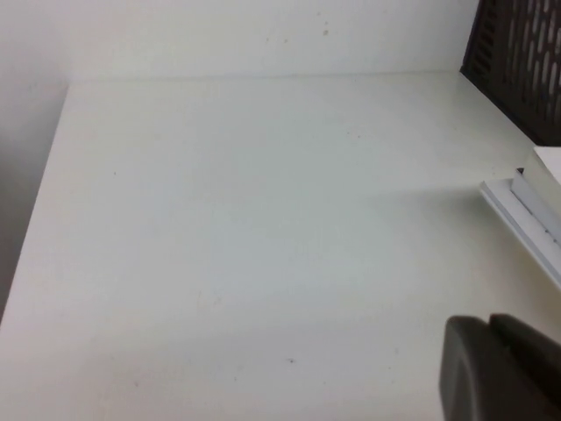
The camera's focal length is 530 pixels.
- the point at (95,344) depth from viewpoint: 30.3 cm
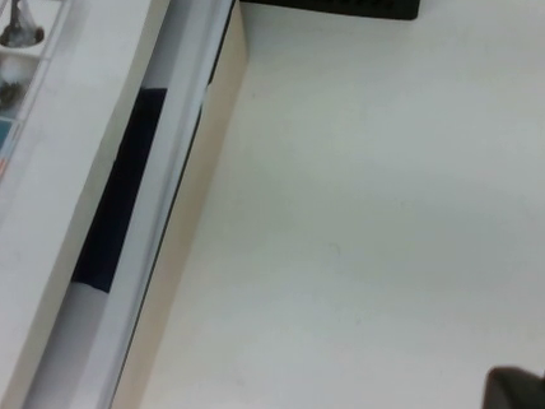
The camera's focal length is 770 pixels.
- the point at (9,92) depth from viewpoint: 25.8 cm
